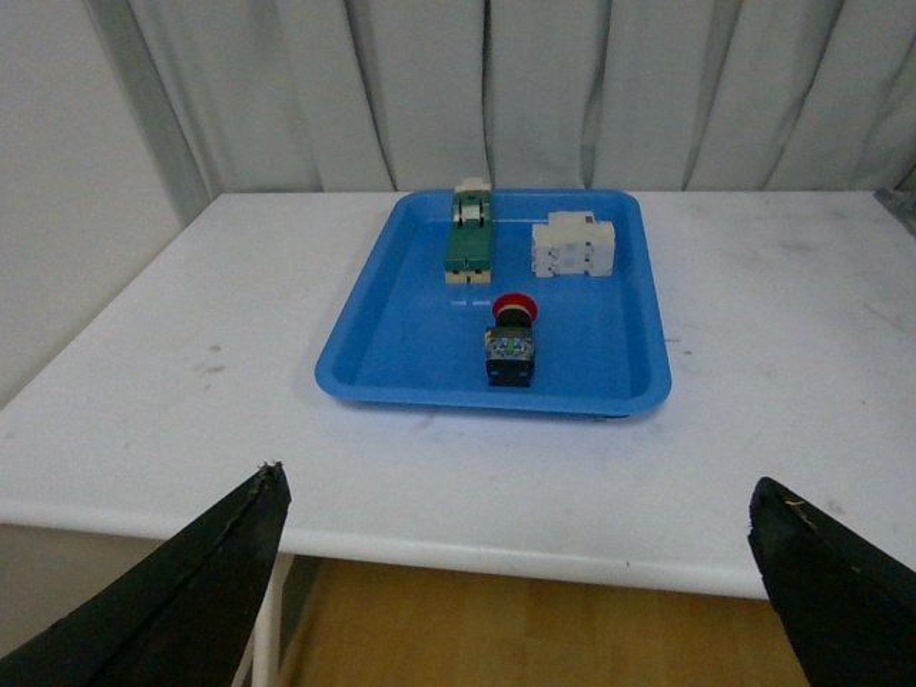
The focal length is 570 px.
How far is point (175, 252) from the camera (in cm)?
69.1
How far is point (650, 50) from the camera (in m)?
0.57
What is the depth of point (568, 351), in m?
0.49
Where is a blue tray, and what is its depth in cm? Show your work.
Position in the image: (405, 344)
Endpoints: (347, 303), (657, 303)
Size in the image = 657 - 347 = 310 px
Physical size ≈ 26.8 cm
Depth = focal length * physical size / size in the image = 570 * 26.8 / 310 = 49.3 cm
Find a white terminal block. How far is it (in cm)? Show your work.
Position in the image: (574, 244)
Endpoints: (533, 244), (614, 244)
Size in the image = 614 - 533 = 81 px
Physical size ≈ 7.7 cm
Depth = focal length * physical size / size in the image = 570 * 7.7 / 81 = 54.2 cm
